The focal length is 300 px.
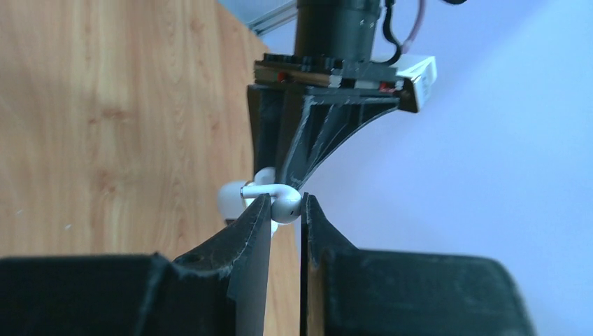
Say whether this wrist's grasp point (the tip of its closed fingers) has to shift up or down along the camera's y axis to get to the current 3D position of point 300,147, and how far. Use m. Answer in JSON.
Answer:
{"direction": "up", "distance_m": 0.031}

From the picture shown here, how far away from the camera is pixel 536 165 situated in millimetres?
500

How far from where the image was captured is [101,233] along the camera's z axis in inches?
12.19

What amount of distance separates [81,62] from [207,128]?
0.199 meters

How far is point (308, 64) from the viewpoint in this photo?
0.612ft

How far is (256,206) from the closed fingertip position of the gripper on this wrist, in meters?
0.028

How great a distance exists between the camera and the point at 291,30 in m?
0.776

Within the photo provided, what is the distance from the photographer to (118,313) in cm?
3.0

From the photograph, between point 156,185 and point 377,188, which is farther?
point 377,188

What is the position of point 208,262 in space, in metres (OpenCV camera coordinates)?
(-0.020, 0.022, 0.069)

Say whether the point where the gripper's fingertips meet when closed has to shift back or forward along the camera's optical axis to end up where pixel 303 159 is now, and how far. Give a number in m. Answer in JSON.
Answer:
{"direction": "forward", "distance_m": 0.064}

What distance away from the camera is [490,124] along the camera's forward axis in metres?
0.540

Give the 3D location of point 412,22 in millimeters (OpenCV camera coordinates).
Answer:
(255, -309, 639)

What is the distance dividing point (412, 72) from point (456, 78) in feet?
1.334

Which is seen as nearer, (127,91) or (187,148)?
(127,91)

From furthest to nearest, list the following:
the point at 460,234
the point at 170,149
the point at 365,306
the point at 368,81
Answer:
the point at 460,234 → the point at 170,149 → the point at 368,81 → the point at 365,306

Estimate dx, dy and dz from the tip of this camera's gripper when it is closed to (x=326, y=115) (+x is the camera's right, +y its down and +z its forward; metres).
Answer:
(0.027, -0.051, 0.048)

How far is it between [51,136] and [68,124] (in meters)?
0.021

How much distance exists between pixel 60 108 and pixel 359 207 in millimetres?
522

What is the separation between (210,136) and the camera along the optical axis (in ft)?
1.651

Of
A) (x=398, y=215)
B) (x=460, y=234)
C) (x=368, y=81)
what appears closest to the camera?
(x=368, y=81)

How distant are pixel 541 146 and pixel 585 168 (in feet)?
0.212

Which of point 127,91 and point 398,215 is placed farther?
point 398,215

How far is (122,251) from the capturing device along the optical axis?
1.070ft

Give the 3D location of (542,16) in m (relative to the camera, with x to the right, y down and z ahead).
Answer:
(0.439, -0.264, 0.525)

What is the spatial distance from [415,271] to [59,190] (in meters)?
0.348

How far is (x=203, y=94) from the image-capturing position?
511mm
